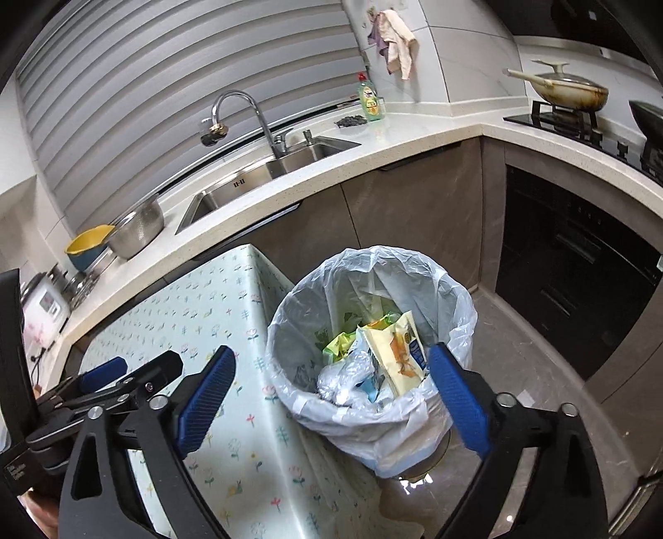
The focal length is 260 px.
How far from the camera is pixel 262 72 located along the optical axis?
79.8 cm

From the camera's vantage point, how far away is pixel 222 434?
0.230m

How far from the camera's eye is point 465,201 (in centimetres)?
75.8

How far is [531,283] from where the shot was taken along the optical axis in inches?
29.08

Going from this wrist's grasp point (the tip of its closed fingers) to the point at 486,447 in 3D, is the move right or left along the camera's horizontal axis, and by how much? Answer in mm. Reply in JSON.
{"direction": "right", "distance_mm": 46}

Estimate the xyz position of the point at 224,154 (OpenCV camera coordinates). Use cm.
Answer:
(-47.4, -54.7, 96.0)

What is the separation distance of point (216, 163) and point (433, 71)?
3.071 feet

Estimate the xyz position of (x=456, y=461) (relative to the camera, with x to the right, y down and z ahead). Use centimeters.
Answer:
(42.1, 62.4, 63.8)

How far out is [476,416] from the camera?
0.213 feet

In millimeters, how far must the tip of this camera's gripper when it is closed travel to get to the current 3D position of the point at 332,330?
316

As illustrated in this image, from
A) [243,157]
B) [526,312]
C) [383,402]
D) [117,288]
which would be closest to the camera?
[383,402]

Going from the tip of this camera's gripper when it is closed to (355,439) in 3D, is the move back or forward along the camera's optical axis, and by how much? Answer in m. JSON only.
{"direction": "forward", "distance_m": 0.108}

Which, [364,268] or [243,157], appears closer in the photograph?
[364,268]

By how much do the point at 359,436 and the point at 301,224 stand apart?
0.498 metres

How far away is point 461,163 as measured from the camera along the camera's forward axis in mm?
669

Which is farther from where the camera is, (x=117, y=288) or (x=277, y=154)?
(x=277, y=154)

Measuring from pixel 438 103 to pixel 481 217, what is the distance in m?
0.454

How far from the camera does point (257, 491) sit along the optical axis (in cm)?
17.4

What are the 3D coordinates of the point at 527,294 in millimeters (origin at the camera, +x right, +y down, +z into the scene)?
(744, 60, 779)

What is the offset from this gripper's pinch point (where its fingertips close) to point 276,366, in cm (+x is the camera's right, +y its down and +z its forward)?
(-6.6, 6.4, 14.9)

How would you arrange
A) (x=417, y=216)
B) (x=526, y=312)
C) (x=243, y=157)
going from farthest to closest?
(x=243, y=157) → (x=526, y=312) → (x=417, y=216)

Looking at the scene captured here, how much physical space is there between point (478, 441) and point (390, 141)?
2.273ft

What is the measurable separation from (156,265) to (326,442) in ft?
1.754

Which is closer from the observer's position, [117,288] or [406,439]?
[406,439]

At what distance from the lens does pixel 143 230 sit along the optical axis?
64.0 centimetres

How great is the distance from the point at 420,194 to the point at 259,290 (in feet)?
1.733

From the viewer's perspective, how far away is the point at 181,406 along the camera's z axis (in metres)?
0.067
